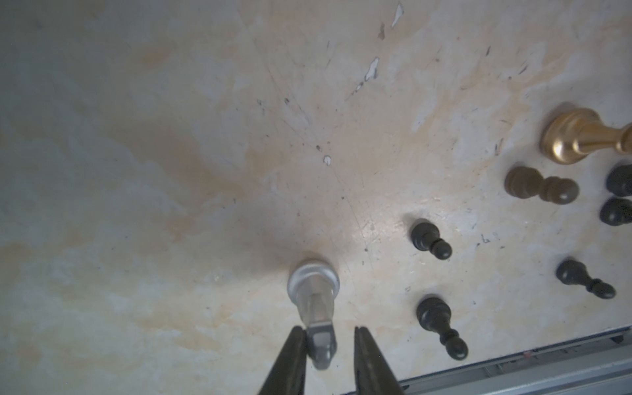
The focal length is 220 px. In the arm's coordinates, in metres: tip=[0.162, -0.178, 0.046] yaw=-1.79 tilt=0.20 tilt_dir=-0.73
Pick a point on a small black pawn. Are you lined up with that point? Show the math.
Small black pawn: pixel (433, 311)
Where the gripper would land: (322, 331)
Gap right in the picture ≈ 0.070 m
Gap up in the picture ≈ -0.020 m (measured parallel to the ground, though from here the point appears above the landing spot)
Picture right, in the arm's axes = (cos(yaw), sin(yaw)) = (cos(-1.79), sin(-1.79)) = (-0.217, -0.976)
Picture up, in the arm's axes = (-sin(yaw), cos(yaw)) = (0.976, -0.217)
Move = gap right × picture right + gap up × picture up = 0.070 × (-0.217, -0.976) + (-0.020) × (0.976, -0.217) = (-0.035, -0.064) m
Target = tip + move = (0.162, -0.178) + (-0.035, -0.064) = (0.127, -0.242) m
Distance to move = √((-0.035)² + (-0.064)²) = 0.073 m
Lined up (within 0.02 m)? 0.073 ≥ 0.02, so no
